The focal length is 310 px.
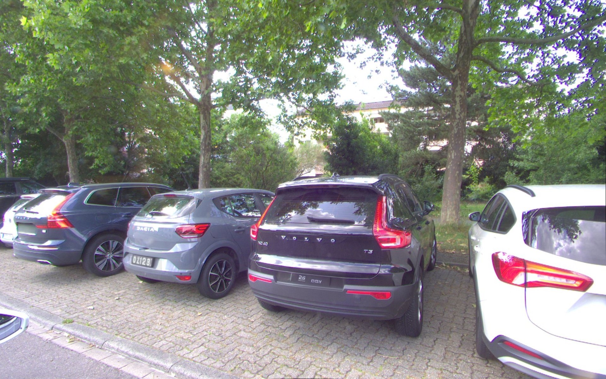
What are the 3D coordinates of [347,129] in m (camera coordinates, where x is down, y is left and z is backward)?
(-3.14, -2.18, -15.41)

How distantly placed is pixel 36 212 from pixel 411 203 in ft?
19.5

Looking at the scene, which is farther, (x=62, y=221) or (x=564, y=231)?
(x=62, y=221)

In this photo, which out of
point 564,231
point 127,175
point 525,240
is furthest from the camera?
point 127,175

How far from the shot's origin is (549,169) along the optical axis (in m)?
14.9

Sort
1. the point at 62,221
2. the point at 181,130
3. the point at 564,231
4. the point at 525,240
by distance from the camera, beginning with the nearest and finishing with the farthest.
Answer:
the point at 564,231
the point at 525,240
the point at 62,221
the point at 181,130

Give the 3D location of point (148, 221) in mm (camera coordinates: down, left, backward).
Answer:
(347, 2142, -4286)

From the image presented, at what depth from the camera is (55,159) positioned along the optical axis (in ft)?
76.8

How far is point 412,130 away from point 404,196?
21.1 metres

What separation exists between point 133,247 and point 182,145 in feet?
66.6

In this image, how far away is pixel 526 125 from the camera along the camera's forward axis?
42.3 feet

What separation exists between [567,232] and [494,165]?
28769 mm

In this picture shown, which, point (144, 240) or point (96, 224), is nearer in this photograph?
point (144, 240)

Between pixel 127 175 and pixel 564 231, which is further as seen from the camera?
pixel 127 175

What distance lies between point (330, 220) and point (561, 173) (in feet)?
57.2

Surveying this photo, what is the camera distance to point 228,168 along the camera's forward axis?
34176 mm

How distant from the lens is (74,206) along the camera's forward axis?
5.34 meters

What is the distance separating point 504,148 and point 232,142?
3104cm

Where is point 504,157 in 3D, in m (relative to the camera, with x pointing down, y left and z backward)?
(-2.66, -14.84, -22.87)

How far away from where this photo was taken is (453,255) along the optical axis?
6408 millimetres

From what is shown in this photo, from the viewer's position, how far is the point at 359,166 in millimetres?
15265

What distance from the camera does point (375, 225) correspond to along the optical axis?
8.95 feet

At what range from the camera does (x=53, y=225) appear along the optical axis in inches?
199
